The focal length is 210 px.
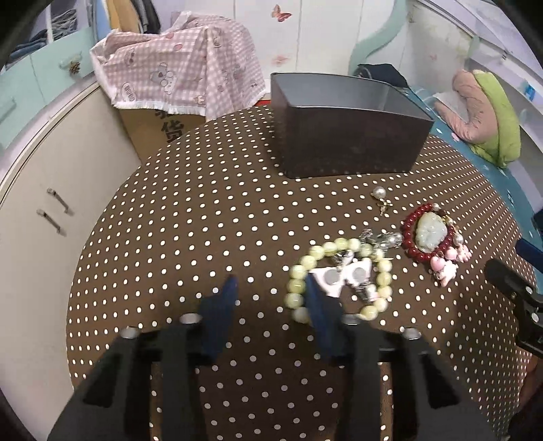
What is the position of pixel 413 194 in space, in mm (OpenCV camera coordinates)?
(140, -33, 173)

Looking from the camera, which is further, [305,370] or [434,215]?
[434,215]

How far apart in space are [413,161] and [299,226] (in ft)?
0.479

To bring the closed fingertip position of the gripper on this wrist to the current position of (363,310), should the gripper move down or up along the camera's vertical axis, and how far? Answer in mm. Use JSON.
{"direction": "down", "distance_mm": 18}

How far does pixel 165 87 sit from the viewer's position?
1.706ft

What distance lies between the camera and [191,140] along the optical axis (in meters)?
0.219

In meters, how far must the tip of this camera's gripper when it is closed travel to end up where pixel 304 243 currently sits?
0.036

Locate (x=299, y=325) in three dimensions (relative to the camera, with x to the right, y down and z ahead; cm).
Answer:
(1.6, 5.9, 11.6)

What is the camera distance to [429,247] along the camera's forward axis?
0.135 metres

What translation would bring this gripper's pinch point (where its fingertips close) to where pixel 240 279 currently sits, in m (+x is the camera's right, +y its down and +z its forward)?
(-0.020, -0.001, 0.001)

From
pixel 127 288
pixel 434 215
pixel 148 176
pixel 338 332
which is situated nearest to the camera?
pixel 338 332

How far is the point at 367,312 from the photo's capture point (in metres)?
0.115

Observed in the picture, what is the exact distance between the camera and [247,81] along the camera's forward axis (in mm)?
908

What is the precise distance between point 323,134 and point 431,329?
0.166 meters

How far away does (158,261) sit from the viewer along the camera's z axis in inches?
5.41

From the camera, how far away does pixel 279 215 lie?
159 mm

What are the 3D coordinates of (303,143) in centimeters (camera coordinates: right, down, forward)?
(2.3, -6.3, 14.7)

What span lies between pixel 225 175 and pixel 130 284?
124 millimetres

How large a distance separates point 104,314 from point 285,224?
0.526 feet

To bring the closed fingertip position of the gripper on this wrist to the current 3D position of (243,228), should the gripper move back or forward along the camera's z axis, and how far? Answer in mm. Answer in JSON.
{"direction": "forward", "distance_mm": 23}

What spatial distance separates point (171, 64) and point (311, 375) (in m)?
0.785

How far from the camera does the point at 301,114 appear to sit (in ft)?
0.413

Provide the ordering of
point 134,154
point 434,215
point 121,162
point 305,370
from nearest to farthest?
point 305,370 < point 434,215 < point 121,162 < point 134,154

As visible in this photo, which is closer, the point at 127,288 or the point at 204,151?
the point at 127,288

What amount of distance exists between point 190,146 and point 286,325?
0.204m

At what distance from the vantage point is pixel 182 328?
2.67 inches

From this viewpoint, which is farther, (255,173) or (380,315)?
(255,173)
